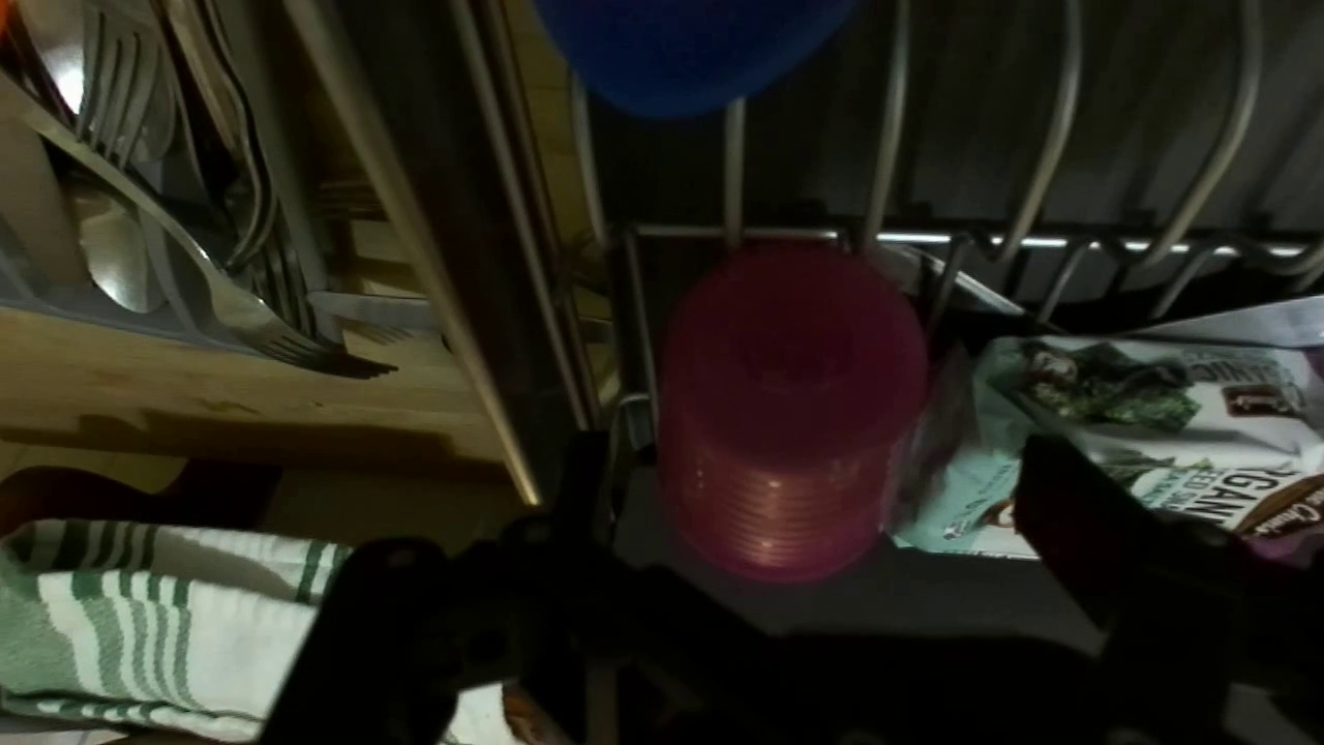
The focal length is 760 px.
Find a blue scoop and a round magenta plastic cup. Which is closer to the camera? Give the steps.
Blue scoop: at (668, 55), depth ≈ 12.3 cm
Round magenta plastic cup: at (798, 355), depth ≈ 16.3 cm
Comparison: 12.3 < 16.3
Closer to the camera: blue scoop
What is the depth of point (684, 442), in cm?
17.5
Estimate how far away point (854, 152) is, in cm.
20.6
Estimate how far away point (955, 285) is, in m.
0.229
